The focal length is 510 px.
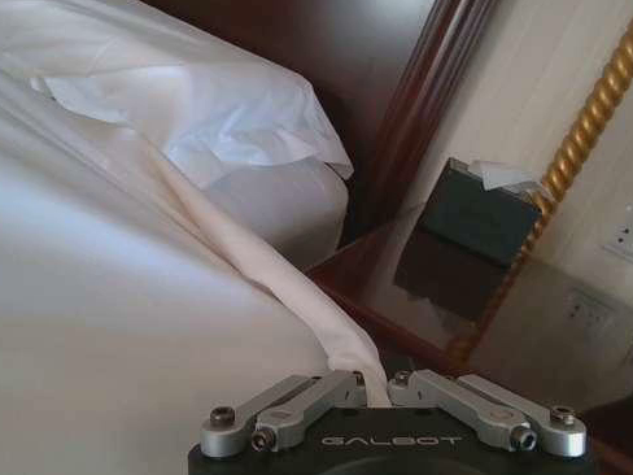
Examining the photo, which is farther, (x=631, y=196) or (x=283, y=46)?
(x=283, y=46)

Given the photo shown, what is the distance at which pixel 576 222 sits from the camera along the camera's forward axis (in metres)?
0.828

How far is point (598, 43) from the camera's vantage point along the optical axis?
0.763m

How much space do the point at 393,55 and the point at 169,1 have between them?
0.454 metres

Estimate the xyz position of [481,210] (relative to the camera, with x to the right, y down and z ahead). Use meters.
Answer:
(0.222, -0.036, 0.671)

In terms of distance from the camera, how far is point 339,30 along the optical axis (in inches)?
33.71

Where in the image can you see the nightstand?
[485,323]

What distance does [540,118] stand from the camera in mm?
820

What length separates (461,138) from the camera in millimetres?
876

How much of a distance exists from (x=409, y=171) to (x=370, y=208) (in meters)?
0.094

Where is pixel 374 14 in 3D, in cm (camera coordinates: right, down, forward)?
(9.4, -36.2, 82.5)

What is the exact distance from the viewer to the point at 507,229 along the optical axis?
2.156ft

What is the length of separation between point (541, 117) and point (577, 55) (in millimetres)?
107

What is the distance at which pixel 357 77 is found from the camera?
33.98 inches

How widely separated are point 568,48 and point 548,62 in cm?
3.6

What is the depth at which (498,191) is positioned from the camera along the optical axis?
0.667 metres
